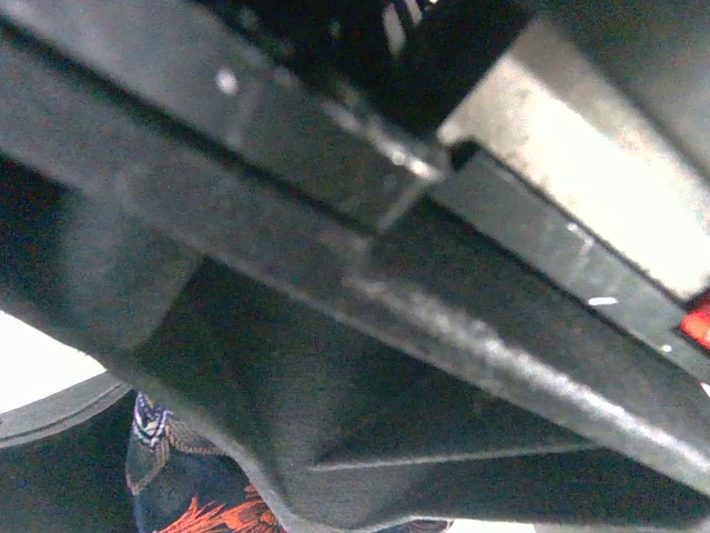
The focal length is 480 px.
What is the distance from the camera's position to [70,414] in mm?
78

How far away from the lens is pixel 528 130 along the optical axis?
32 mm

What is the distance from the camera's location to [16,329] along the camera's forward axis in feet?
0.524

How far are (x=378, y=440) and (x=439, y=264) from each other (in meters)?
0.035

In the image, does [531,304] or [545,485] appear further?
[545,485]

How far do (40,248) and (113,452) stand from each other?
0.212 feet

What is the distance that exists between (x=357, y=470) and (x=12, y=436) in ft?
0.159

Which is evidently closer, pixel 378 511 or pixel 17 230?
pixel 17 230

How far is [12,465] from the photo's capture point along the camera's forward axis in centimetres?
6.1

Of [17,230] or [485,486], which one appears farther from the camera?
[485,486]

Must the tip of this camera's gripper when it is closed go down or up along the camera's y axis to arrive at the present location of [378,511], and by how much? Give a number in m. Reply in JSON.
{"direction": "down", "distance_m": 0.022}

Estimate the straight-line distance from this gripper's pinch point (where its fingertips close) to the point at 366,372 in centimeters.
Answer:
9.2

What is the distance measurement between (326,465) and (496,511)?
25 mm

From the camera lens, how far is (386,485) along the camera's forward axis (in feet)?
0.252

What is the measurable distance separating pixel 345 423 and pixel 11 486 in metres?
0.043

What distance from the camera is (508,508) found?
0.067 meters

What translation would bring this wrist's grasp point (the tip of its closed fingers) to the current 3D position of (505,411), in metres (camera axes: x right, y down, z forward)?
(0.015, -0.005, -0.100)

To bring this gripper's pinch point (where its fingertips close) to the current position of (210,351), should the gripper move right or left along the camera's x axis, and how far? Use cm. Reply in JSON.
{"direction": "left", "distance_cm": 1.8}

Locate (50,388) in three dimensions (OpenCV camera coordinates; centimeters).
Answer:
(-10.4, 4.2, 16.3)

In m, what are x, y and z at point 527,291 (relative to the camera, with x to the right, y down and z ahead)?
(0.014, 0.002, 0.038)

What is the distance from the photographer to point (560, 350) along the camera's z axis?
38mm

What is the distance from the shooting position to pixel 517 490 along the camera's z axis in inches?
2.61

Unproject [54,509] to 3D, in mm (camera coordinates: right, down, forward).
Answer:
(-44, 35, 69)

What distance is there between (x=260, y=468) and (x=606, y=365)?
0.049 meters

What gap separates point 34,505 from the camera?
6.5 cm
